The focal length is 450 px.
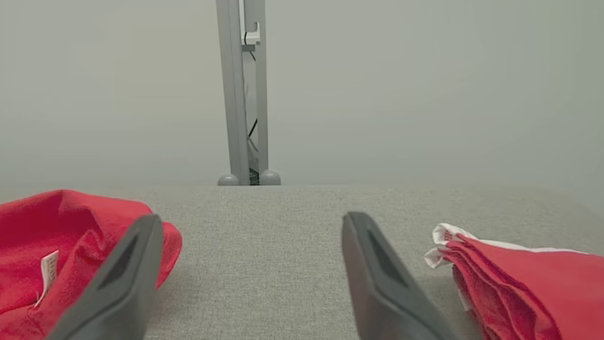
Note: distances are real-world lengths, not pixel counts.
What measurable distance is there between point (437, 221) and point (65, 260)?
0.322 meters

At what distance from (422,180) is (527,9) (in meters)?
0.303

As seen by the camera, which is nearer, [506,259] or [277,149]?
[506,259]

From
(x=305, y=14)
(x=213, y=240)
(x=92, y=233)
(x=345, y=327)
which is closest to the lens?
(x=92, y=233)

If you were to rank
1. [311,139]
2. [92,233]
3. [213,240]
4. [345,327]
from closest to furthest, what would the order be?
1. [92,233]
2. [345,327]
3. [213,240]
4. [311,139]

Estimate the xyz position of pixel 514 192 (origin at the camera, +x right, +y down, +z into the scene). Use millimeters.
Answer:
(223, 24, 503)

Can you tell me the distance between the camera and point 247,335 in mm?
291

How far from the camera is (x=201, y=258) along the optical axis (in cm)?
36.3

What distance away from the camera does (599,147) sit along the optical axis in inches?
31.53

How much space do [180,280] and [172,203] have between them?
0.443 feet

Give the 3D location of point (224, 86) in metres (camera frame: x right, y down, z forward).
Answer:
(-0.129, -0.137, 0.729)

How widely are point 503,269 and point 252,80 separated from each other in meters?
0.551

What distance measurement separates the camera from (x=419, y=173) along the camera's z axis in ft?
2.665

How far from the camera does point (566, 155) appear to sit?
2.641 feet

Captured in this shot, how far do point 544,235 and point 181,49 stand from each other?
0.553 metres

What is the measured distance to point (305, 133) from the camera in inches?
30.56

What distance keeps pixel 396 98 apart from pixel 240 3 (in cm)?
29.1

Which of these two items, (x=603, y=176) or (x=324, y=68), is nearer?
(x=324, y=68)

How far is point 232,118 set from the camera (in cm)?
75.4

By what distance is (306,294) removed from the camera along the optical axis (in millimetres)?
329

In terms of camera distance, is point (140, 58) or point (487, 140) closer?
point (140, 58)

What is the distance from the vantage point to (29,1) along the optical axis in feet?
2.124

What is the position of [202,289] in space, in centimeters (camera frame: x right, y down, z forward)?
(-7.6, 9.1, 32.9)
